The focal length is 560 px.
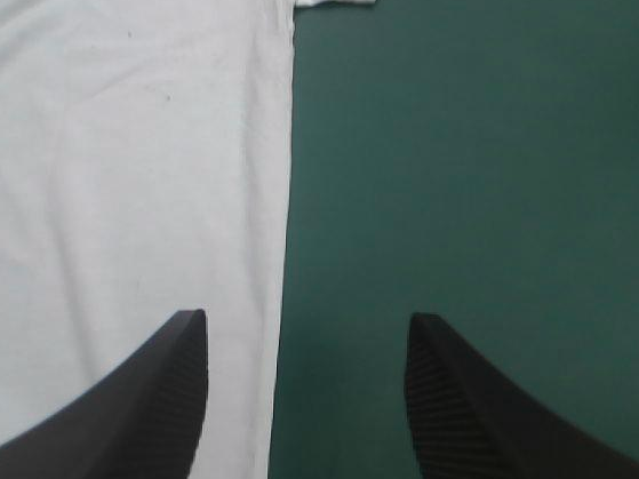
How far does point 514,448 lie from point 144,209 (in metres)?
0.32

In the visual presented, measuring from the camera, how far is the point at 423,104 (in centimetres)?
38.4

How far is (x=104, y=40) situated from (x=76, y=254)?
146 millimetres

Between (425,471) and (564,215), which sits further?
(564,215)

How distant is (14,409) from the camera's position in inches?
13.17

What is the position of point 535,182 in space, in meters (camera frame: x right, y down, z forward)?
(0.143, -0.038, 0.380)

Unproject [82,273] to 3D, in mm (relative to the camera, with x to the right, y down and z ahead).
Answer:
(-147, 21, 350)

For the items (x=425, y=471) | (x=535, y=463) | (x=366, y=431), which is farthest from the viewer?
(x=366, y=431)

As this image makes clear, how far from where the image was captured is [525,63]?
39.4 centimetres

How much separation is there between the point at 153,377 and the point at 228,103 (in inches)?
12.11

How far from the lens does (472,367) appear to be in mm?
97

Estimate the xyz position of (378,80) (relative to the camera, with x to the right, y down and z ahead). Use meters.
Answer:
(0.041, -0.110, 0.385)

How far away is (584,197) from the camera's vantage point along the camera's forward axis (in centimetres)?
38.1

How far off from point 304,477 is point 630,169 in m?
0.29

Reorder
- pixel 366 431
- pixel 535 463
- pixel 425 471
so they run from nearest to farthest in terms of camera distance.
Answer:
1. pixel 535 463
2. pixel 425 471
3. pixel 366 431

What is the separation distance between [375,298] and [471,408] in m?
0.28

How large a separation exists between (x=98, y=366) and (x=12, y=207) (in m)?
0.11

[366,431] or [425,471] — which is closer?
[425,471]

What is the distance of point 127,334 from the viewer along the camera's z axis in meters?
0.35

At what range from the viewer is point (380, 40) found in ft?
1.28

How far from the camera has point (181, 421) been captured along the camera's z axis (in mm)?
102

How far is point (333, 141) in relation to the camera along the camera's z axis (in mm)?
376
